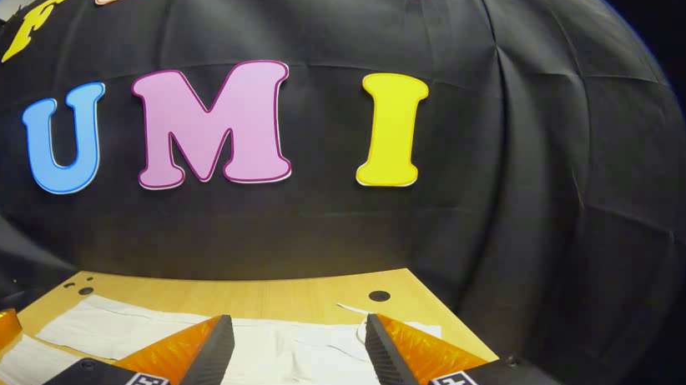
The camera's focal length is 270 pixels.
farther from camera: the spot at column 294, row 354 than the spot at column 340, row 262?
no
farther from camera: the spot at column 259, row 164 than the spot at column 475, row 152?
no
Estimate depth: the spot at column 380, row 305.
approx. 601 mm
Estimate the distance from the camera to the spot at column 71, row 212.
approx. 413 mm
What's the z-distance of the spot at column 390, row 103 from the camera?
approx. 590 mm
